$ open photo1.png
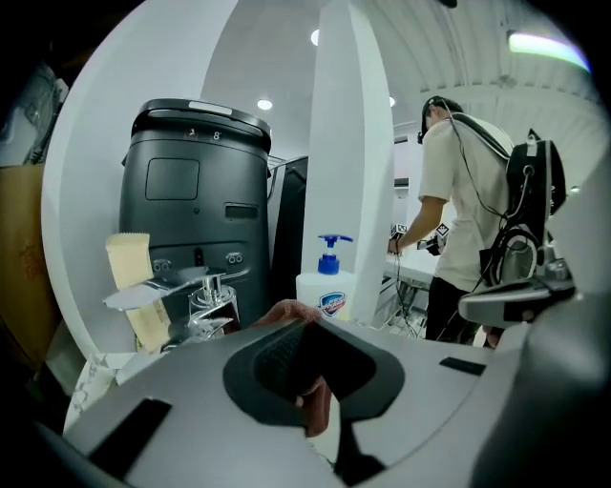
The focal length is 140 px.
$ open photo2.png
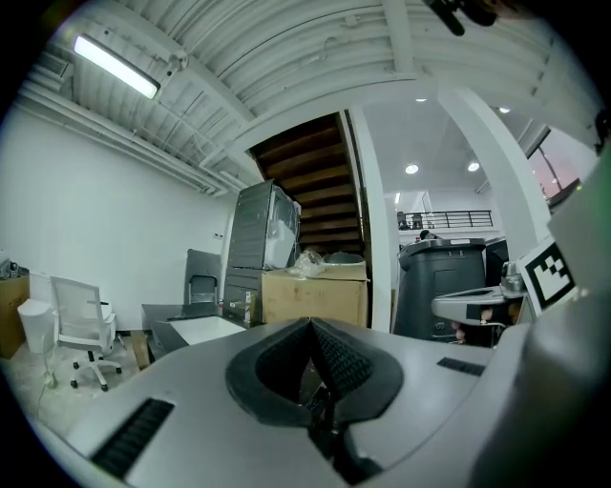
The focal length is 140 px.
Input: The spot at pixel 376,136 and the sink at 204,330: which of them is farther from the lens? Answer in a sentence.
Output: It's the spot at pixel 376,136.
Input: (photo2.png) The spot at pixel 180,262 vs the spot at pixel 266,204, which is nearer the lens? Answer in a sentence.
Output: The spot at pixel 266,204 sits closer.
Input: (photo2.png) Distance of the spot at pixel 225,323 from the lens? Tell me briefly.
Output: About 0.664m from the camera.
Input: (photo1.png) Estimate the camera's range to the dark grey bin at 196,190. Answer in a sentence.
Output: That's 0.352m.
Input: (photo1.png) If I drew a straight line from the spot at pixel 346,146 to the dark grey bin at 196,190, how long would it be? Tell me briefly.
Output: About 0.452m, straight-line.
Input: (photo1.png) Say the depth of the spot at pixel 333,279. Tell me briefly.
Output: Roughly 0.192m.
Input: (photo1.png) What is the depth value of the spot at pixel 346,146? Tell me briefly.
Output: Roughly 0.350m from the viewpoint.
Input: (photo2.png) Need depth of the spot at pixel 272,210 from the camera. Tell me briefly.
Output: Close to 1.277m.
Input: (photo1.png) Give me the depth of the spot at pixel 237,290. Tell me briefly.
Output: About 0.489m.
